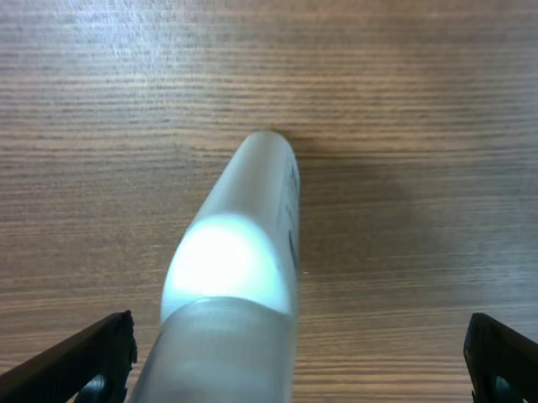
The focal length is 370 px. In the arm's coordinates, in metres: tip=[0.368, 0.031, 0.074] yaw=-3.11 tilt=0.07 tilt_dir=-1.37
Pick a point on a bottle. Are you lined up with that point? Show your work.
Bottle: pixel (220, 359)
Where the gripper would land: (304, 204)
Error right in the image ≈ -0.013 m
Error up in the image ≈ 0.016 m (measured parallel to the ground, though from here the point appears below the landing spot)
Image right, in the arm's axes = (cos(yaw), sin(yaw)) = (cos(-3.11), sin(-3.11)) = (-1.000, -0.032)
Image up, in the arm's axes = (-sin(yaw), cos(yaw)) = (0.032, -1.000)
Move = error right × image right + error up × image up = -0.013 × (-1.000, -0.032) + 0.016 × (0.032, -1.000) = (0.014, -0.016) m
New position = tip + move = (0.368, 0.031) + (0.014, -0.016) = (0.382, 0.015) m
Length of the move = √(0.014² + (-0.016)²) = 0.021 m
Lined up (within 0.02 m)? 0.021 ≥ 0.02, so no
